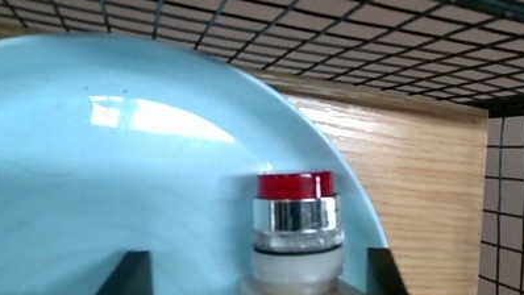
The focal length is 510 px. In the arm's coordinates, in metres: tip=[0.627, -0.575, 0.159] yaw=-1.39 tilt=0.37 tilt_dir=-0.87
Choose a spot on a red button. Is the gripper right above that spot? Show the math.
Red button: pixel (296, 264)
Where the gripper would land: (260, 272)
Gap right in the image ~ 0.003 m
Gap up in the image ~ 0.009 m
Image right, in the arm's axes = (cos(yaw), sin(yaw)) = (cos(-1.39), sin(-1.39)) = (0.180, -0.984)
Image up, in the arm's axes = (-sin(yaw), cos(yaw)) = (0.984, 0.180)
Move = gap right * image right + gap up * image up = 0.003 * (0.180, -0.984) + 0.009 * (0.984, 0.180) = (0.009, -0.001) m
New position = tip + move = (0.627, -0.575) + (0.009, -0.001) = (0.636, -0.576) m
Length of the move = sqrt(0.009**2 + (-0.001)**2) = 0.009 m
Lined up (within 0.02 m)? 0.009 < 0.02, so yes
